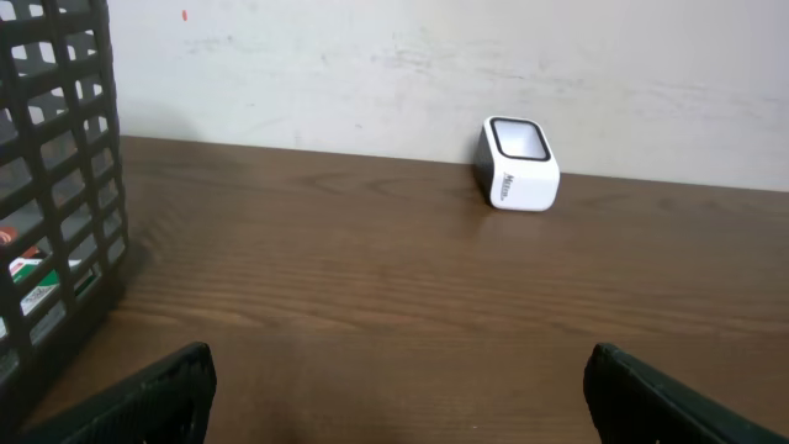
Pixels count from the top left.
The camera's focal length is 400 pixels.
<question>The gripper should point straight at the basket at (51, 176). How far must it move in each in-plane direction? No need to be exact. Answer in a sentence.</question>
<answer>In its own frame, the gripper should go toward the basket by 18 centimetres to the left and 0 centimetres up.</answer>
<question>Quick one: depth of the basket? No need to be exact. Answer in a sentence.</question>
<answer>Seen from the camera, the basket lies at a depth of 20 centimetres.</answer>
